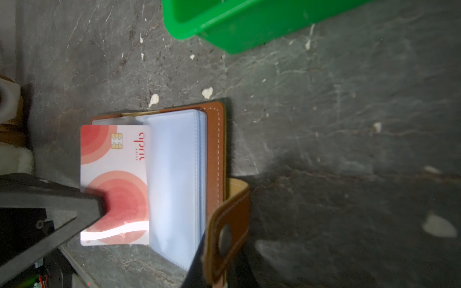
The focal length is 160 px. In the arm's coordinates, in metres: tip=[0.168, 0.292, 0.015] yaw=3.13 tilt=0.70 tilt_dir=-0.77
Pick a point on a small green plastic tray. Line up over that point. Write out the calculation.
Small green plastic tray: pixel (212, 18)
Going straight down, the gripper lands at: (223, 231)
Offset right in the image ≈ 0.019 m, ignoring height (the point only appears left of the landing spot because of the viewpoint)
Offset up in the image ≈ 0.089 m
Image right, in the arm's axes = (cos(yaw), sin(yaw)) = (cos(3.13), sin(3.13)) = (-1.000, 0.012)
Image up, in the arm's axes = (-sin(yaw), cos(yaw)) = (-0.012, -1.000)
Move = offset right · image right + offset up · image up = 0.019 · (-1.000, 0.012) + 0.089 · (-0.012, -1.000) = (-0.020, -0.089) m
New position = tip + move = (0.168, 0.292) + (-0.020, -0.089) = (0.148, 0.203) m
Length of the move = √((-0.020)² + (-0.089)²) = 0.091 m
Lined up to begin with (within 0.02 m)? 0.091 ≥ 0.02, so no
